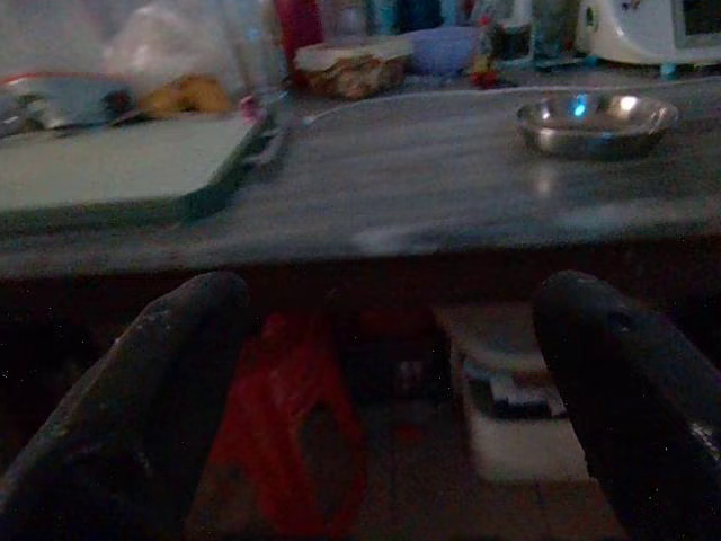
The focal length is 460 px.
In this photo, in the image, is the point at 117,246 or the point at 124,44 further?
the point at 124,44

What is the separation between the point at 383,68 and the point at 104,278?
0.494 metres

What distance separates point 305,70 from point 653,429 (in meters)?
0.725

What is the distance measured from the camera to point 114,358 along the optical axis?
65 millimetres

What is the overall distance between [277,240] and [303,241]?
0.019 metres

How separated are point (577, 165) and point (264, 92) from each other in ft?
1.672

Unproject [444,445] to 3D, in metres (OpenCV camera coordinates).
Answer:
(0.159, 0.355, 0.924)

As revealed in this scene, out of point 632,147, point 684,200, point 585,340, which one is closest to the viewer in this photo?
point 585,340

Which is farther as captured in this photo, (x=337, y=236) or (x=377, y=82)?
(x=377, y=82)

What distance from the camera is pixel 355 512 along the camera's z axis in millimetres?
842

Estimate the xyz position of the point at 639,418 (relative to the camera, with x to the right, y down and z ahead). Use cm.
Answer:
(3.9, 2.1, 6.5)

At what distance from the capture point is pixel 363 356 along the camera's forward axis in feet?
2.952

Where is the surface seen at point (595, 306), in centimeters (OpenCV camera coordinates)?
(4.0, 0.6, 8.0)

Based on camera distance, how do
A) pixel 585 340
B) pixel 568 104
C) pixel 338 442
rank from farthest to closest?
pixel 338 442 → pixel 568 104 → pixel 585 340

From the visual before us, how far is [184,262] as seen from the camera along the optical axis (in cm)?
34.5

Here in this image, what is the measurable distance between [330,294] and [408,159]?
0.538ft

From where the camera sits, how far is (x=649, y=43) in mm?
605

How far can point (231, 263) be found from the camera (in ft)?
1.122

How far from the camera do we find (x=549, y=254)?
324 mm

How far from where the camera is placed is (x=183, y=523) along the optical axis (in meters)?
0.071

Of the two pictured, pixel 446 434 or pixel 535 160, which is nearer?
pixel 535 160

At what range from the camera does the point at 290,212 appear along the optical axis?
0.360 metres

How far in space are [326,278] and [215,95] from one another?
0.414 m
